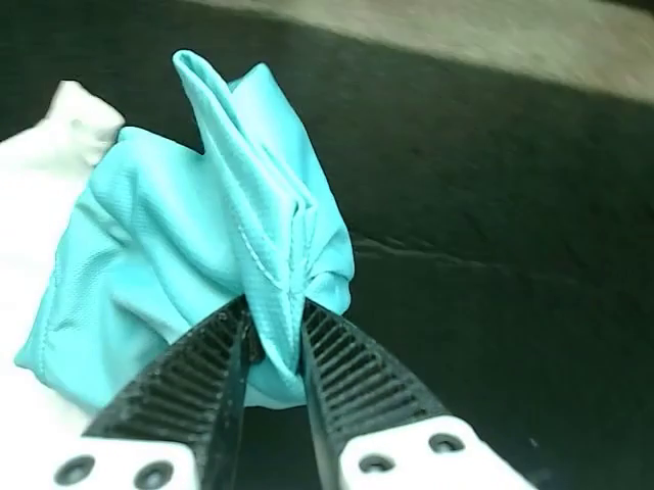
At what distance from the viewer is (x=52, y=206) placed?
0.26 meters

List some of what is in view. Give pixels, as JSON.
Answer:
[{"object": "crumpled teal shirt", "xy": [204, 225]}]

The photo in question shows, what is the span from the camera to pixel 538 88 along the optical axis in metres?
0.28

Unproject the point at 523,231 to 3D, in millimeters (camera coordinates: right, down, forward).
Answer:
(124, -4, 278)

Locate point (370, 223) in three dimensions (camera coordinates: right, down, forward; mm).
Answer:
(34, -9, 284)

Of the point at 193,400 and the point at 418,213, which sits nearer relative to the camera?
the point at 193,400

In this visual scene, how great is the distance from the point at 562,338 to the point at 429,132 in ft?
0.48

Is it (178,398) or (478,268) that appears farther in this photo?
(478,268)

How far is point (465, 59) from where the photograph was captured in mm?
280

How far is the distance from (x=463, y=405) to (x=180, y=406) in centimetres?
23.5

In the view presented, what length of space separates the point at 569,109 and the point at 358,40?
0.13 meters

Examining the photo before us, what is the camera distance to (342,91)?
0.28 meters

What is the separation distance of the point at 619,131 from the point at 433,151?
108mm

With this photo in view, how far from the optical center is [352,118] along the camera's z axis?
0.28 metres

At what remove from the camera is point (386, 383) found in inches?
3.79

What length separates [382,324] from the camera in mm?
283

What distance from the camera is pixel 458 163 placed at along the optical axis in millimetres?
280
